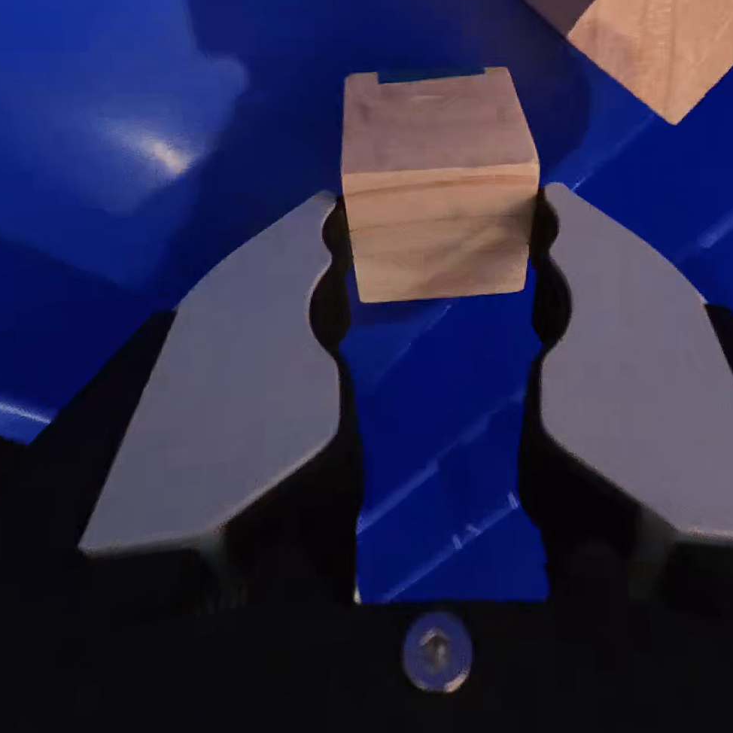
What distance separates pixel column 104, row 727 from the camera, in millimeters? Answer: Its depth is about 56 mm.
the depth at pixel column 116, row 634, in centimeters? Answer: Roughly 6.6 cm.
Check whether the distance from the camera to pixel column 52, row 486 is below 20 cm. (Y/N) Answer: Y
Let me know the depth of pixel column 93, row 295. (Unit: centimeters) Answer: 20.5 cm or so.
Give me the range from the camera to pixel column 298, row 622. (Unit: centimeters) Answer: 6.0 cm.
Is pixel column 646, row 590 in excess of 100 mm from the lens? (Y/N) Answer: N
